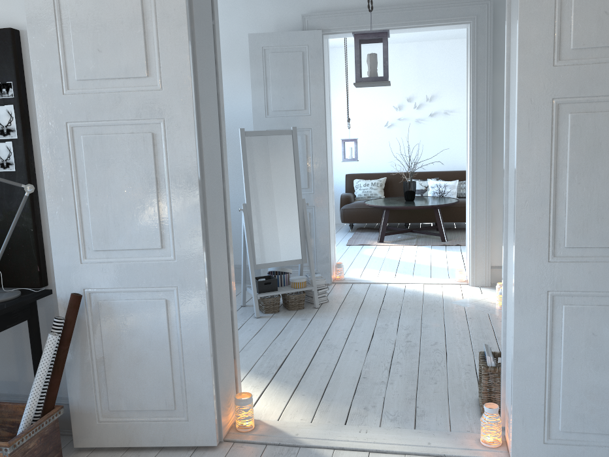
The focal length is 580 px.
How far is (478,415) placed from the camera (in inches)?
112

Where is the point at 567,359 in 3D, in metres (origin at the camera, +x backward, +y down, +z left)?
(-2.22, 0.50, -1.02)

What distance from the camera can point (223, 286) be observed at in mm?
2726

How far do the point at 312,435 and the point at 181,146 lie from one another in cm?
145

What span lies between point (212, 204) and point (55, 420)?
3.74 ft

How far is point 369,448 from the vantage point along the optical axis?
8.41 ft

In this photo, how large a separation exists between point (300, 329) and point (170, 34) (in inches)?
98.4

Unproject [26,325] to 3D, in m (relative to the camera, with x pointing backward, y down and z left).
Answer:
(-2.83, 0.47, 1.35)

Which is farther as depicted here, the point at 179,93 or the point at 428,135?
the point at 428,135

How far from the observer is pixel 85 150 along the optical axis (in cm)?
246

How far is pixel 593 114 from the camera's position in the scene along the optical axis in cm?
207

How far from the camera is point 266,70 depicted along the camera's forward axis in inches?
208

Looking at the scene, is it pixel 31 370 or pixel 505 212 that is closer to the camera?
pixel 505 212

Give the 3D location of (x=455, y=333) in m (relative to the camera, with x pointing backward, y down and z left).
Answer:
(-4.04, 0.74, -1.06)

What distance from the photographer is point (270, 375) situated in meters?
3.45

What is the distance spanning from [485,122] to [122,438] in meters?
3.88

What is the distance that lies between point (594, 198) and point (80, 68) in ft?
6.82

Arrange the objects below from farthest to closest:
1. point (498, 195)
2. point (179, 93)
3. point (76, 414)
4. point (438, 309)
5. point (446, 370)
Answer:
point (498, 195) > point (438, 309) > point (446, 370) > point (76, 414) > point (179, 93)

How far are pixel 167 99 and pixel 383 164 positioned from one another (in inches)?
281

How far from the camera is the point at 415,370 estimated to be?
3429mm

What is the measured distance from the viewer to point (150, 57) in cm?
239

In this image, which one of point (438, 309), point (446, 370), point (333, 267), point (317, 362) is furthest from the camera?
point (333, 267)

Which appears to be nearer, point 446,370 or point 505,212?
point 505,212
